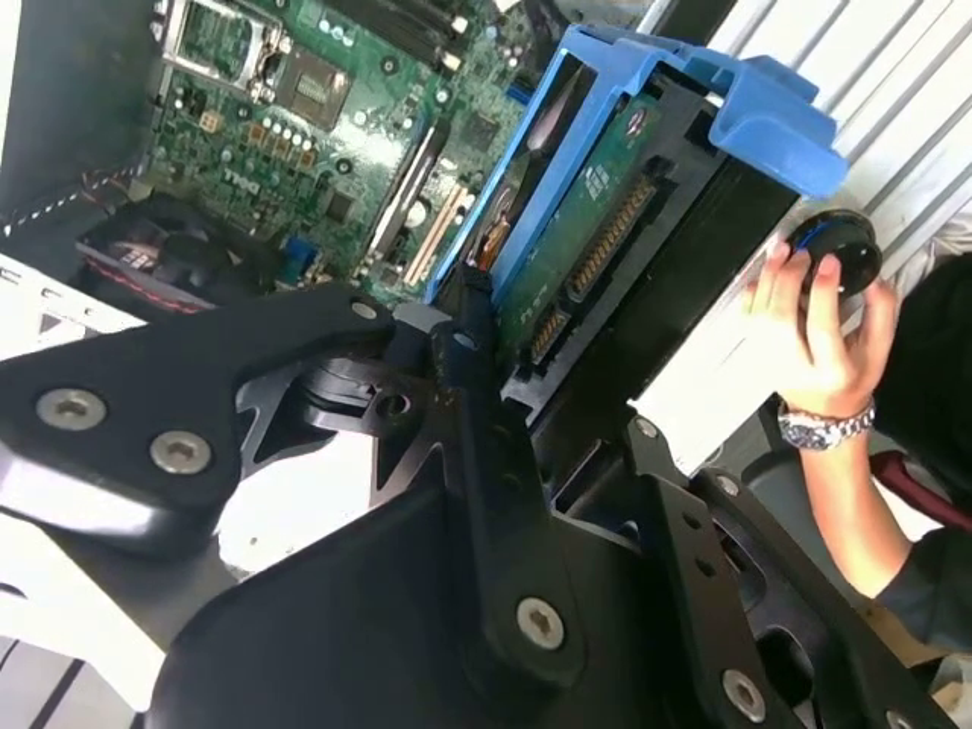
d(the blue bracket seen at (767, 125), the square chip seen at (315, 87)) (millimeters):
369
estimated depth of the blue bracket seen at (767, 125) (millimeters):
94
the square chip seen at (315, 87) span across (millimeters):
41
